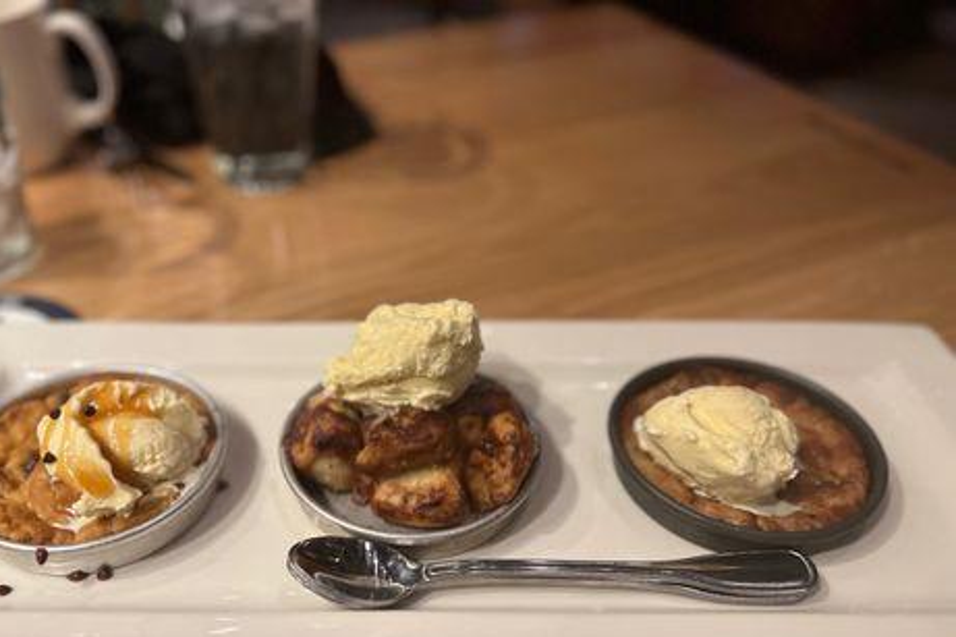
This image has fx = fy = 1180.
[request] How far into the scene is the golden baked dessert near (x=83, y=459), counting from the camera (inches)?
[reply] 16.1 in
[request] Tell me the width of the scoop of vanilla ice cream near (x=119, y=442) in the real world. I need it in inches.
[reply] 2.3 in
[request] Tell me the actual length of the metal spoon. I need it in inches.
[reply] 7.0 in
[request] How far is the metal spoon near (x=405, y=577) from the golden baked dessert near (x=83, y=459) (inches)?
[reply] 4.6 in
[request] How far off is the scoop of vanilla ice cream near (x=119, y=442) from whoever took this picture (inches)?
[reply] 16.3 in
